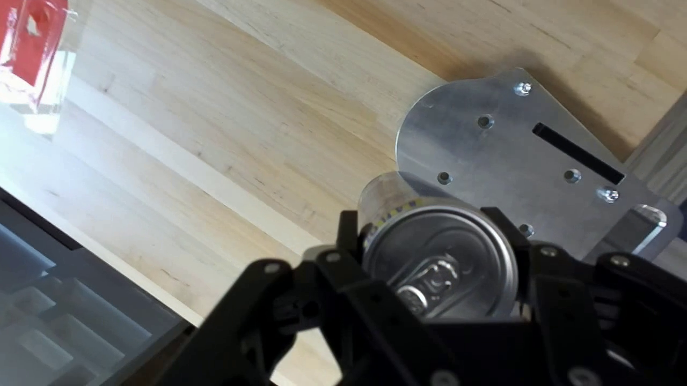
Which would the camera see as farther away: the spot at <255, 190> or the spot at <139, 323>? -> spot at <139, 323>
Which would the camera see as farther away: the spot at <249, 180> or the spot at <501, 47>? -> spot at <249, 180>
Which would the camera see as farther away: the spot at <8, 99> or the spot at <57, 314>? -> spot at <57, 314>
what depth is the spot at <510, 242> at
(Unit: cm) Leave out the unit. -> 13.8
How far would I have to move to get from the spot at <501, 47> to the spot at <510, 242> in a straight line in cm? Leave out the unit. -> 32.6
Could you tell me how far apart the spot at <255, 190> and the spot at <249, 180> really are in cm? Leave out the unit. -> 1.4
